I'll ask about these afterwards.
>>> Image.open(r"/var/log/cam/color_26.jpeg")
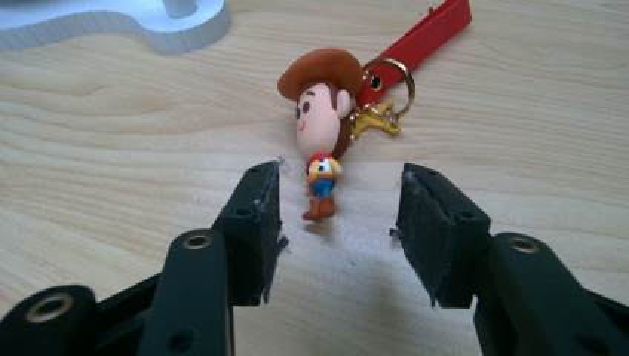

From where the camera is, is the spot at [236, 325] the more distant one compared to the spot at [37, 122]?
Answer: No.
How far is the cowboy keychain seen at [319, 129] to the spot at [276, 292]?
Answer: Around 6.6 cm.
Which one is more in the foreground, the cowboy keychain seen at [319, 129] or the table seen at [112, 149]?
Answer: The cowboy keychain.
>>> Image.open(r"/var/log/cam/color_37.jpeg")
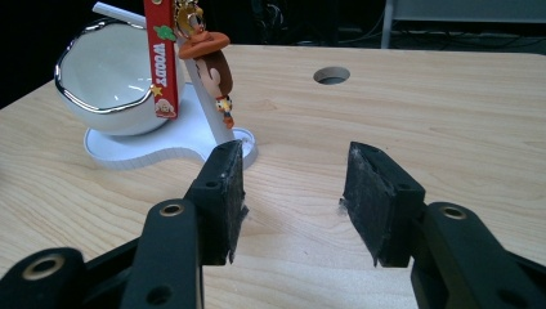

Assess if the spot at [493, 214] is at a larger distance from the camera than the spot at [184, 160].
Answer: No.
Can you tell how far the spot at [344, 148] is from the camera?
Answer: Around 28.1 cm.
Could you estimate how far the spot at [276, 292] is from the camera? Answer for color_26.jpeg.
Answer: Around 12.1 cm.
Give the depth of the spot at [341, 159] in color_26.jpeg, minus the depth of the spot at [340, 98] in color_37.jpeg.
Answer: -18.9 cm.
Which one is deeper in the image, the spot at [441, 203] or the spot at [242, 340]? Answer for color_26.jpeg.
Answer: The spot at [242, 340].
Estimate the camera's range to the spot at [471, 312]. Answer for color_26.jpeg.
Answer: Around 11.4 cm.
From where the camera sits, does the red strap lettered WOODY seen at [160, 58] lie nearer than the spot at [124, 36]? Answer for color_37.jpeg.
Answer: Yes.
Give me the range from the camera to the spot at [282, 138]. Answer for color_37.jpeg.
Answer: Around 30.9 cm.
